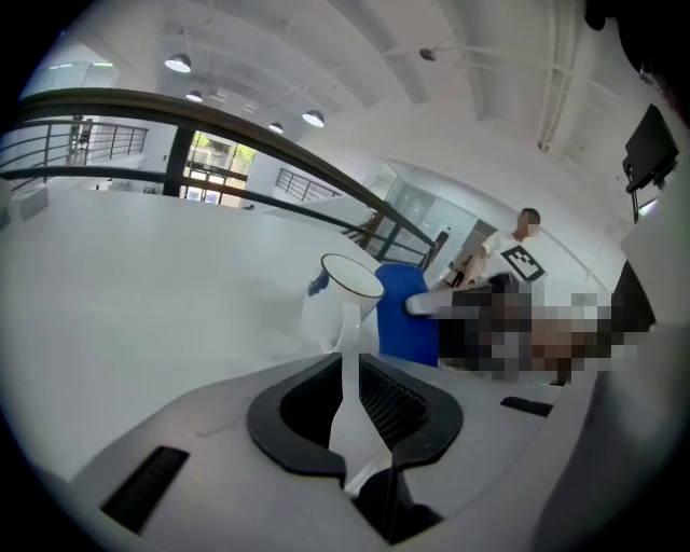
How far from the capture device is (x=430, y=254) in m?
2.74

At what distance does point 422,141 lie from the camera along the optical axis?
2646 millimetres

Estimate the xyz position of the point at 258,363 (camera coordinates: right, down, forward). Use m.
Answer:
(-0.098, 0.096, 0.150)

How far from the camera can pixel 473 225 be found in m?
3.79

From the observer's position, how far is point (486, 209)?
321.2 cm

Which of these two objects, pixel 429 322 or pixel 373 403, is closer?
pixel 373 403

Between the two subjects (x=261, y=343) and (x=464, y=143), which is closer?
(x=261, y=343)

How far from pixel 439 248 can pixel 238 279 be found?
10.469ft

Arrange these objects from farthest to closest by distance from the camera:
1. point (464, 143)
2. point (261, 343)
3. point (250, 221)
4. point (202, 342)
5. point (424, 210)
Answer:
1. point (424, 210)
2. point (464, 143)
3. point (250, 221)
4. point (261, 343)
5. point (202, 342)

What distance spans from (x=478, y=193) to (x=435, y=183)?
1769 millimetres

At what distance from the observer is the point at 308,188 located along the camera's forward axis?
5.07 meters

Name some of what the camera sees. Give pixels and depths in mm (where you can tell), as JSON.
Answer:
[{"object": "thin white handle", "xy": [350, 328]}, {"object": "mug", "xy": [343, 302]}, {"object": "cloth", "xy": [408, 318], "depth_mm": 183}]

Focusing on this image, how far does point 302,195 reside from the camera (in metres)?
5.18

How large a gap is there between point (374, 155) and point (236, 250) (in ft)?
14.27

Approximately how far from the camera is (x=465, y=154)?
2.21 m

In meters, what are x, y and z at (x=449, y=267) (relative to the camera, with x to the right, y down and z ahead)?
(2.958, -0.206, 4.405)

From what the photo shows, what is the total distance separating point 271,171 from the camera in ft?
17.30

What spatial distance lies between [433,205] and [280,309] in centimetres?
533.5
